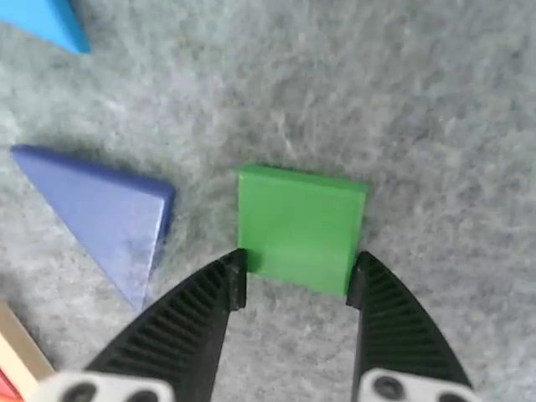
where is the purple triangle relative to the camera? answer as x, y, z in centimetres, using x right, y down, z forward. (-4.8, 0.6, 11.4)
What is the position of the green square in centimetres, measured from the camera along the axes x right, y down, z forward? (1.1, 0.9, 10.7)
